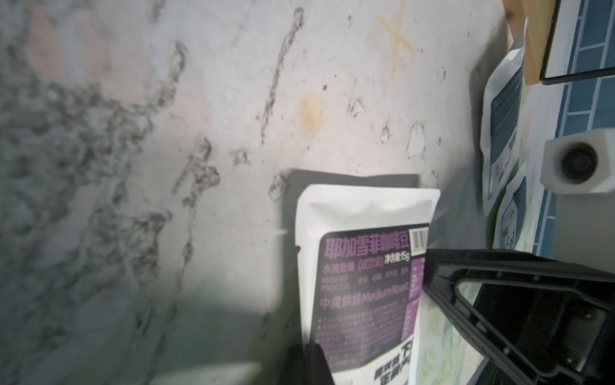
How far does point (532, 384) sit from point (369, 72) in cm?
15.1

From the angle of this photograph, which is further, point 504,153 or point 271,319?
point 504,153

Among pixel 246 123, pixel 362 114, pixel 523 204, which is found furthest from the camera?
pixel 523 204

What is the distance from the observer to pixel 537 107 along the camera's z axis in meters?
0.360

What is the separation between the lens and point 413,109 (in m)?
0.132

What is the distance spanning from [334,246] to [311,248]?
0.010 metres

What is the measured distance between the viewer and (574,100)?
0.554 meters

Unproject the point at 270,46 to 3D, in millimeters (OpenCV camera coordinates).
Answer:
(-11, -39, 75)

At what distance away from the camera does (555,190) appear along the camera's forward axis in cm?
13.8

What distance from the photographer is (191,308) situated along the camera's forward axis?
66 mm

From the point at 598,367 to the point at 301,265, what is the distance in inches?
5.29

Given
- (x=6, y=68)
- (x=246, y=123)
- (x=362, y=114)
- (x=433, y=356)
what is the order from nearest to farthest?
1. (x=6, y=68)
2. (x=246, y=123)
3. (x=362, y=114)
4. (x=433, y=356)

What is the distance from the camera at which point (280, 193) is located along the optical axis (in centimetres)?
8.1

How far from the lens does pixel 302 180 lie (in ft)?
0.285

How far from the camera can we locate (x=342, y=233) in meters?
0.095

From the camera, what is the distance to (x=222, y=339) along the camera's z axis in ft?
0.237

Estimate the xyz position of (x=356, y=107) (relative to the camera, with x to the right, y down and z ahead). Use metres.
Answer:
(0.019, -0.031, 0.102)

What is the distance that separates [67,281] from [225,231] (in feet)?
0.111

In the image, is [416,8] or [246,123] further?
[416,8]

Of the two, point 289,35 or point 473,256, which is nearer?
point 289,35

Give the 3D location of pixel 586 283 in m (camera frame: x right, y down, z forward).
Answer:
(0.125, 0.038, 0.112)
